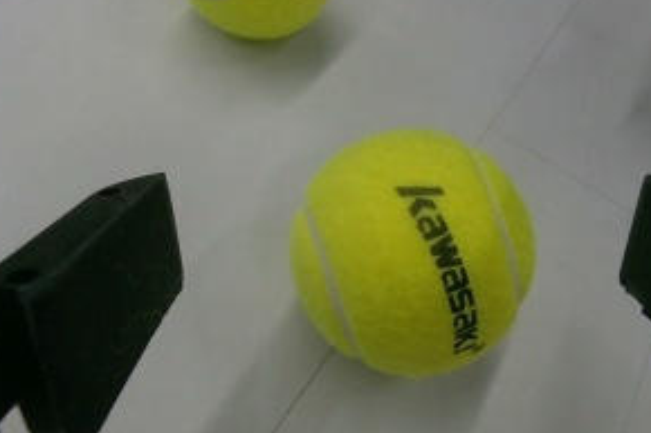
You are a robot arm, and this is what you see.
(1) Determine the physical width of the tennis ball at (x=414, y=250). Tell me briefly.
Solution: Maybe 5.7 cm.
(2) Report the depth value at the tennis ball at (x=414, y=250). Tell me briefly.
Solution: I'd estimate 10.6 cm.
